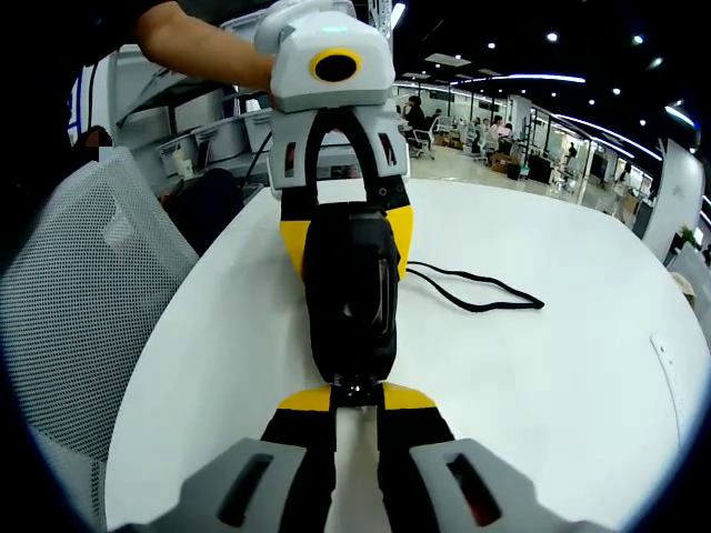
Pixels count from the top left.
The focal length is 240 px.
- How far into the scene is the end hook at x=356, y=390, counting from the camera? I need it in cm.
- Somewhere near 10.8 centimetres.
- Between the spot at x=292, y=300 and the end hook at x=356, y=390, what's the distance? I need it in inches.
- The distance is about 4.3 inches.
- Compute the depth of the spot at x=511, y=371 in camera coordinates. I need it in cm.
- The spot at x=511, y=371 sits about 13.3 centimetres away.
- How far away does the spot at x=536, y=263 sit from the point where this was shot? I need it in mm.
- The camera is 231 millimetres from the spot at x=536, y=263.
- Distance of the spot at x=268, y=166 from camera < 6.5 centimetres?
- no
